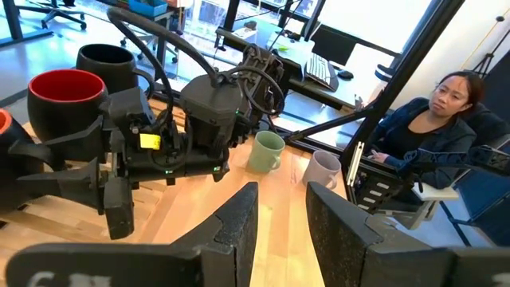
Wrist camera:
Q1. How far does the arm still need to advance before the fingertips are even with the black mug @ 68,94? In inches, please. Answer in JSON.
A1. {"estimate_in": 11.9}

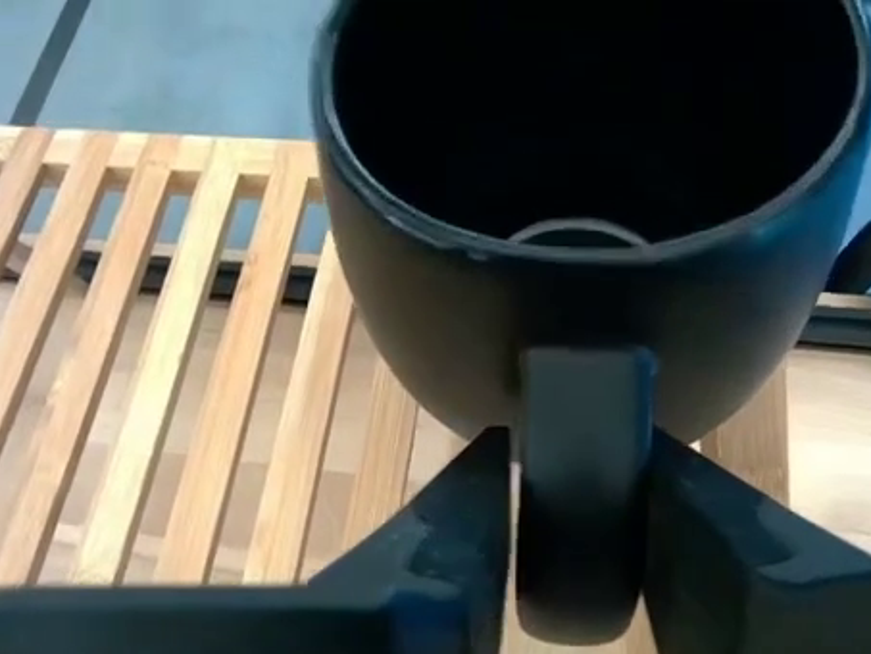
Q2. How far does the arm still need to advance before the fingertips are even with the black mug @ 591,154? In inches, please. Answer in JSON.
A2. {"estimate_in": 2.3}

